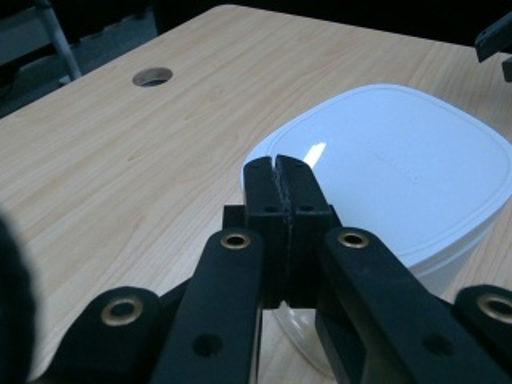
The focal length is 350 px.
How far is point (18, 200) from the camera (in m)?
0.29
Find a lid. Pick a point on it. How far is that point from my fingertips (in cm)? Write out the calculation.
Where the fingertips would meet: pixel (280, 198), depth ~ 11.2 cm
Lid: pixel (418, 170), depth ~ 10.7 cm
Forward = object depth - fingertip depth = 10.7 - 11.2 = -0.5 cm
Right of the fingertips ~ 4.2 cm
Down from the fingertips ~ -0.9 cm
Distance = sqrt(forward**2 + right**2 + down**2) = sqrt((-0.5)**2 + 4.2**2 + (-0.9)**2) = 4.3 cm
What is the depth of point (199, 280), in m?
0.06
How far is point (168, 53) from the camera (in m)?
0.47
